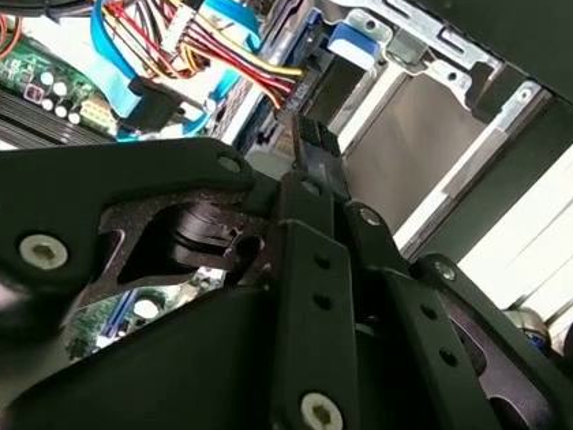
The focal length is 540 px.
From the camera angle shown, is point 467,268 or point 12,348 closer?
point 12,348

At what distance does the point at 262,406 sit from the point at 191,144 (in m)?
0.061

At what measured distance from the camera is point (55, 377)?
2.51 inches

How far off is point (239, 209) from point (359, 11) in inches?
3.99

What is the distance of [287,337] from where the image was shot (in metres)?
0.074

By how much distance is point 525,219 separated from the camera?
1.392ft

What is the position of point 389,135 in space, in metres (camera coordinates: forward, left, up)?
(0.334, -0.064, 0.049)

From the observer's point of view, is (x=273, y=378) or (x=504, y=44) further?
(x=504, y=44)

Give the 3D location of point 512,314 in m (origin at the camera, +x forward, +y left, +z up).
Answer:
(0.471, -0.194, -0.085)

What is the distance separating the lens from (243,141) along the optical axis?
217 millimetres

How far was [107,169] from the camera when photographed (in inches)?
3.56

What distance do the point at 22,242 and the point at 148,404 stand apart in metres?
0.026

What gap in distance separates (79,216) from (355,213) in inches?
2.71

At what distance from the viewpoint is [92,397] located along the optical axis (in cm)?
6.2

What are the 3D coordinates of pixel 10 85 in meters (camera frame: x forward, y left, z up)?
(0.340, 0.179, 0.084)

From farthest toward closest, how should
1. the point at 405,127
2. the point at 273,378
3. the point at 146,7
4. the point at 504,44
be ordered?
the point at 405,127 > the point at 146,7 > the point at 504,44 > the point at 273,378

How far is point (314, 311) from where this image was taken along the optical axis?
8.2 centimetres

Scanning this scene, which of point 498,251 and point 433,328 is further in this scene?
point 498,251

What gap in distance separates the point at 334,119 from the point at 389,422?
14.4cm

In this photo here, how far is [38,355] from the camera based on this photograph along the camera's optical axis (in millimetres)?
71

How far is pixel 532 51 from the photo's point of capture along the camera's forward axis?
0.173 metres

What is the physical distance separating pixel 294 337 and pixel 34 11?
268 mm

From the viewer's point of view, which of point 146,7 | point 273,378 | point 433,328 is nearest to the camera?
point 273,378
